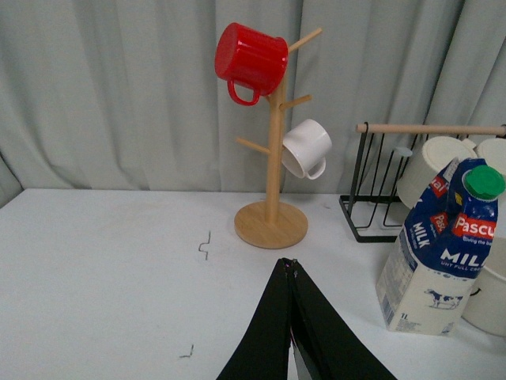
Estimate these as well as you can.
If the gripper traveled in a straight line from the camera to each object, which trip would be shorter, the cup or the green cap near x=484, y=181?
the green cap
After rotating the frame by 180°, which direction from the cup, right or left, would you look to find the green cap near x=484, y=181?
left
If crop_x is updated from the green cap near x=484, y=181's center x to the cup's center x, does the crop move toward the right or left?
left
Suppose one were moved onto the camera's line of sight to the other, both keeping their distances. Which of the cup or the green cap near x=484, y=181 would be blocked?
the cup
